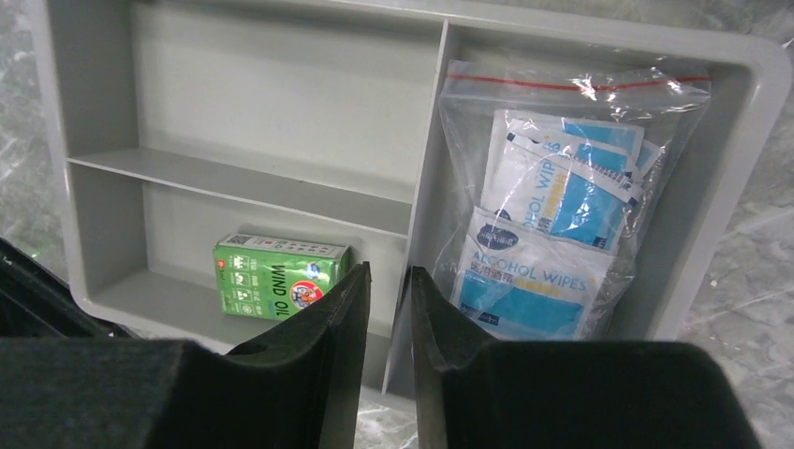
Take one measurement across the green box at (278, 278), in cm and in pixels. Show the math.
Physical span ≈ 3.5 cm
Endpoints: (273, 319), (283, 239)
Span in pixels = √((283 - 273)² + (319 - 239)²) = 81 px
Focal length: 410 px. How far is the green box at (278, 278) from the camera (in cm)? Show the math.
Distance = focal length × physical span / span in pixels = 410 × 3.5 / 81 = 17.7 cm
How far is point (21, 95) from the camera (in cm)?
19.8
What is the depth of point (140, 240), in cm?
20.3
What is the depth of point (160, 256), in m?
0.207
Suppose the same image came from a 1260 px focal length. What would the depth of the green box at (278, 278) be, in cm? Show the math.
Distance = focal length × physical span / span in pixels = 1260 × 3.5 / 81 = 54.4 cm
